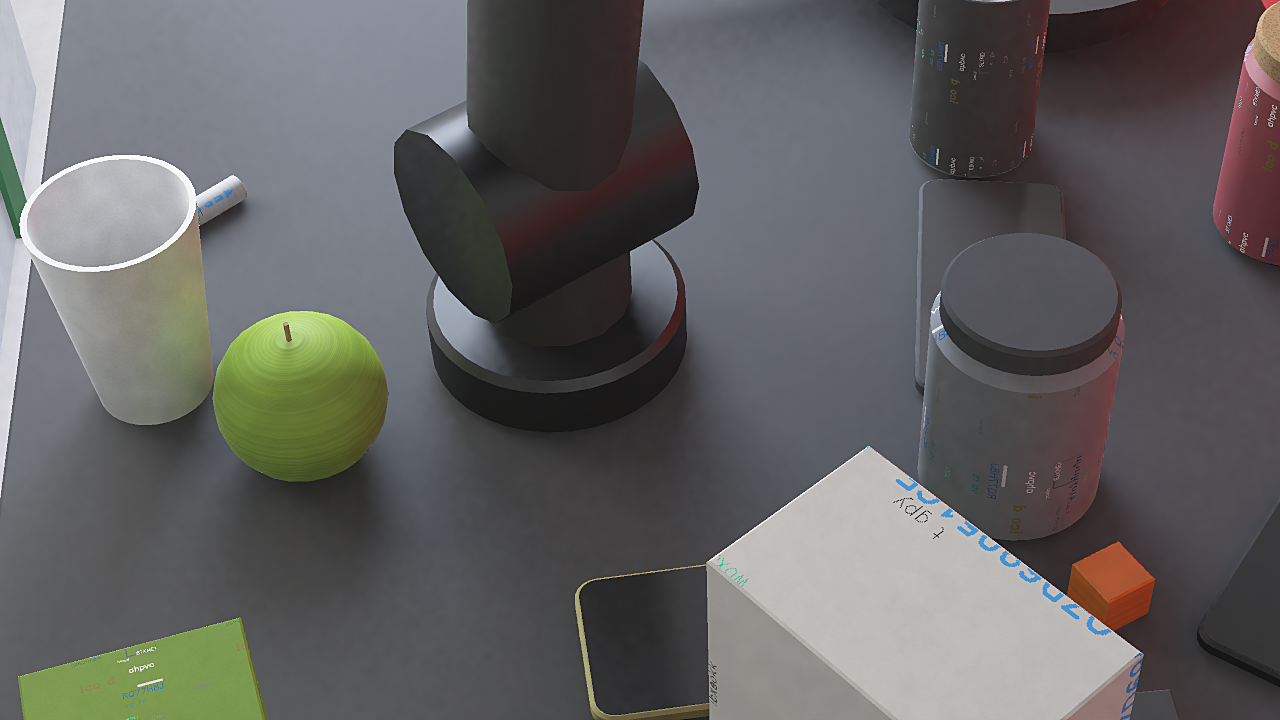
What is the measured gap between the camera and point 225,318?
109.2cm

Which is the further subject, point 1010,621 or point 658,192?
point 658,192

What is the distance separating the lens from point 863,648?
0.56 metres

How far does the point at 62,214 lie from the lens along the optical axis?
1.01 m

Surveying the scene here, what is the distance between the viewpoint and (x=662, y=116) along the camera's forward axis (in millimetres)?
968

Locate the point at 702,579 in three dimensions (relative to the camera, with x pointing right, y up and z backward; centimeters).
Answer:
(2.8, -9.7, -95.3)

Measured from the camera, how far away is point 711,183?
1.15m

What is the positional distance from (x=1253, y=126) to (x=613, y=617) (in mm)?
396

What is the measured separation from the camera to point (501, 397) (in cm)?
101.4

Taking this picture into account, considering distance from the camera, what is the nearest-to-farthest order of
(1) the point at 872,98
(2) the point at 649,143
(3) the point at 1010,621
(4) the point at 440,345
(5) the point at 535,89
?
(3) the point at 1010,621 → (5) the point at 535,89 → (2) the point at 649,143 → (4) the point at 440,345 → (1) the point at 872,98

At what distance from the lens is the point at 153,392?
3.357 feet

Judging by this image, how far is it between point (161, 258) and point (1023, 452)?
390 mm

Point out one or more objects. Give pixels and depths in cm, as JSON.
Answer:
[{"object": "cup", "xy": [133, 302], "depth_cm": 97.2}, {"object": "jar", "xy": [1020, 384], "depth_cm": 89.8}]

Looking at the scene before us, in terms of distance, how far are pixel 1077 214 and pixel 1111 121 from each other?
0.264ft

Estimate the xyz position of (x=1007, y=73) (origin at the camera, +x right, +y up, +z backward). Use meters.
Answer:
(0.187, 0.145, -1.093)

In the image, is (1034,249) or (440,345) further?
(440,345)

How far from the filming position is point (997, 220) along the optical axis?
1.11 metres

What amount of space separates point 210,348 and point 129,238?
6.5 centimetres
